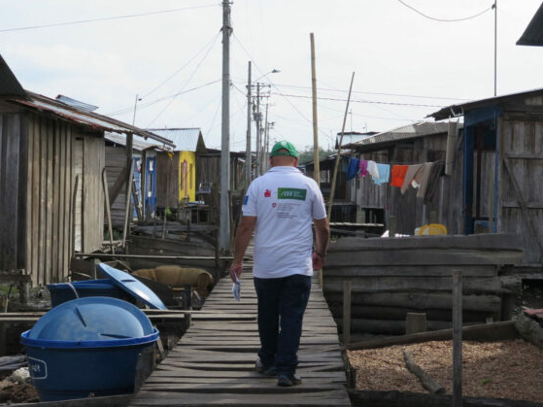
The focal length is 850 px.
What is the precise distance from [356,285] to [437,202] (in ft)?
28.2

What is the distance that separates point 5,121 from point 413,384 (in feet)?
27.6

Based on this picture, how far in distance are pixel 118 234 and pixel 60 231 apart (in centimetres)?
682

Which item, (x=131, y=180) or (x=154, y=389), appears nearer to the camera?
(x=154, y=389)

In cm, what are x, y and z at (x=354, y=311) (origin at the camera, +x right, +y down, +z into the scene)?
(128, 167, 1318)

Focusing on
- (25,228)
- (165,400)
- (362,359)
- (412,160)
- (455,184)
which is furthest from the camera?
(412,160)

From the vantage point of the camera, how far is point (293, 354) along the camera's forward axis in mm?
6522

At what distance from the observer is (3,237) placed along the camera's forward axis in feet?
46.5

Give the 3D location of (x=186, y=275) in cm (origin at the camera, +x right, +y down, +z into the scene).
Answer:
(-154, 130, 1532)

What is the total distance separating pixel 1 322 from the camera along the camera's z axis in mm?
10377

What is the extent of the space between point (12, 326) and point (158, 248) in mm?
7321

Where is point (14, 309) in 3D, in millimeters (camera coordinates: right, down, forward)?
(-3817, 1571, 12585)

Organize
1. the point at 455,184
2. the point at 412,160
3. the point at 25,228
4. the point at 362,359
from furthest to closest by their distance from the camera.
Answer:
the point at 412,160 → the point at 455,184 → the point at 25,228 → the point at 362,359

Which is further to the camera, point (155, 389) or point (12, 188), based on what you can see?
point (12, 188)

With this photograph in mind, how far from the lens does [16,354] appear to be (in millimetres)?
11543

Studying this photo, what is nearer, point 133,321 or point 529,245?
point 133,321

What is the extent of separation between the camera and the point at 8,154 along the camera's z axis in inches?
560

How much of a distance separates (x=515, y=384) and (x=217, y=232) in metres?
7.49

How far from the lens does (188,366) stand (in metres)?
7.32

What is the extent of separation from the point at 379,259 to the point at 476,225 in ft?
19.4

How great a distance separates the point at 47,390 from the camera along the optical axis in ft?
24.1

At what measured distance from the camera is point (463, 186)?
18.0 meters

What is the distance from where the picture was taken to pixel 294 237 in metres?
6.42
